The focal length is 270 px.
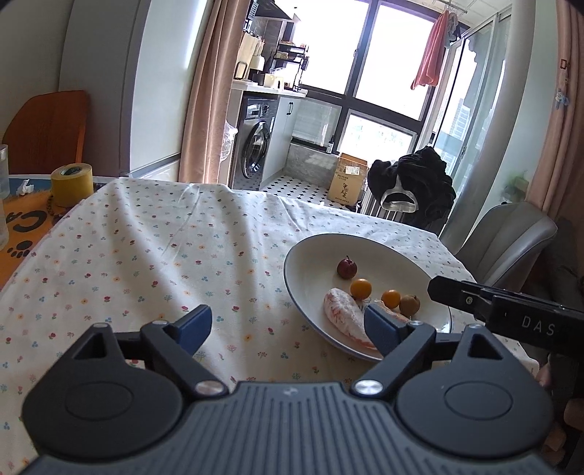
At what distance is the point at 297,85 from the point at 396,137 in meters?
1.131

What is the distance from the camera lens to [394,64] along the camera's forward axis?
6.758ft

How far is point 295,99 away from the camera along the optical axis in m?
2.249

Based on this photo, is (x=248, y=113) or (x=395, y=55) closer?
(x=248, y=113)

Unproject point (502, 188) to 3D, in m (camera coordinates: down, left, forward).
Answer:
(-0.270, -1.045, 1.004)

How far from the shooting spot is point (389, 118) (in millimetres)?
2349

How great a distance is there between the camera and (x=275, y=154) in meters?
2.331

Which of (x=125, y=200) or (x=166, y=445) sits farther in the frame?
(x=125, y=200)

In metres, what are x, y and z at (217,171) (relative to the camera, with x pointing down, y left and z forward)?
(-0.361, 0.354, 1.289)

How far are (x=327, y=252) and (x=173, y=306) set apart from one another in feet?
0.643

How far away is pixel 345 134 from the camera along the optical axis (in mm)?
2614

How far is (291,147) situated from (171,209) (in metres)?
2.523

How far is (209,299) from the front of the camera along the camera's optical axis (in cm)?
26.2

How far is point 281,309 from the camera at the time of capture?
273 millimetres

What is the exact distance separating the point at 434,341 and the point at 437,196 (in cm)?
120.0

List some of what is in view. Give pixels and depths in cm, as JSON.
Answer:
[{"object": "yellow tape roll", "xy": [71, 185], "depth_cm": 31.3}, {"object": "grey chair", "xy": [504, 241], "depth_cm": 89.2}, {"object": "red fruit", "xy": [347, 268], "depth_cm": 32.6}, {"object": "brown fruit", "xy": [410, 303], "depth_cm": 29.0}, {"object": "white plate", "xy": [303, 249], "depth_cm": 31.7}]

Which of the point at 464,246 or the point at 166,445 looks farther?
the point at 464,246

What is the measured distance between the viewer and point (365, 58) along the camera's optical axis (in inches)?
83.40
